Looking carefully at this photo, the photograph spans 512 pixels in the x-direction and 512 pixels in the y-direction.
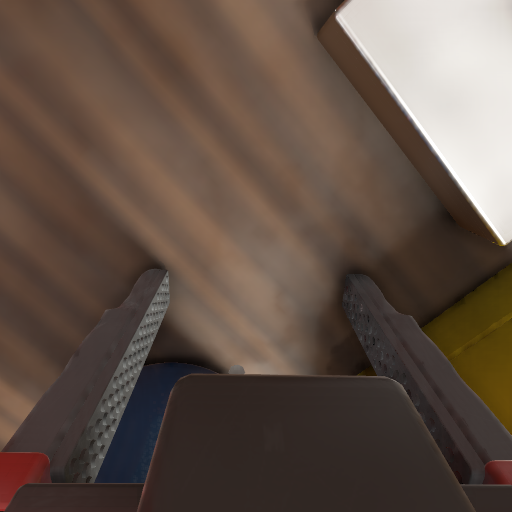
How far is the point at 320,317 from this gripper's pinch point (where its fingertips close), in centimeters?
3.4

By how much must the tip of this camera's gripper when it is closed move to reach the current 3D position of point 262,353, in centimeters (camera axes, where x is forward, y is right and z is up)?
(1.2, 0.3, -3.3)

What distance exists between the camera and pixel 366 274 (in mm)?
167

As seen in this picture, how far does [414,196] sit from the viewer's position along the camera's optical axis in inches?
6.11

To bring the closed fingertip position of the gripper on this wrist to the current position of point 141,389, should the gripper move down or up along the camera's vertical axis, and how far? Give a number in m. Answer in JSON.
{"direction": "down", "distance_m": 0.043}

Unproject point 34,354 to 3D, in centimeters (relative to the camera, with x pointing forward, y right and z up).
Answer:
(17.7, -10.8, -4.8)

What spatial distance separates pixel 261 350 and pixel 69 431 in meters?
0.110

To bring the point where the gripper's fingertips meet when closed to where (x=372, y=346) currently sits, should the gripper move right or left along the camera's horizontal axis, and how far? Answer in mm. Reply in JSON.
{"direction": "right", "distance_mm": 41}

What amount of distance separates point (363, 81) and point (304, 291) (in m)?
0.089

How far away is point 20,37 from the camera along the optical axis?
0.433 feet

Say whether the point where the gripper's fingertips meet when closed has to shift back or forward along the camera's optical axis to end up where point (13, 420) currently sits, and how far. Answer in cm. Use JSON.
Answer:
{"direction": "forward", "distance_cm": 2.3}

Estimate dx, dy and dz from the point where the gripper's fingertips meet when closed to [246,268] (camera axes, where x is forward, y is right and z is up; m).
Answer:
(-0.003, -0.005, 0.009)

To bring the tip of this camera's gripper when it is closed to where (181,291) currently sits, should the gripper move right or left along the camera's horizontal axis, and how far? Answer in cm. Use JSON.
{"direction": "left", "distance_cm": 3.5}

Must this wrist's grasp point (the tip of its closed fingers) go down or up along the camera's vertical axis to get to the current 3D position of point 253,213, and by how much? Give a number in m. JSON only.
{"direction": "up", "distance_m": 0.033}

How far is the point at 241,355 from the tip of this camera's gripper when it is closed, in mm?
37

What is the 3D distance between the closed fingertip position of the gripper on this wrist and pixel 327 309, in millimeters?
35

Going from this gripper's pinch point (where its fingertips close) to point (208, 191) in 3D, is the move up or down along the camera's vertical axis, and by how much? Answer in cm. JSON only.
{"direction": "up", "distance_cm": 4.2}

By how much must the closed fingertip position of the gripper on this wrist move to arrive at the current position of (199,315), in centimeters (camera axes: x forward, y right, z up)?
(0.4, -2.7, -1.3)

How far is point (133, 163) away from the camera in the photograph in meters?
0.148
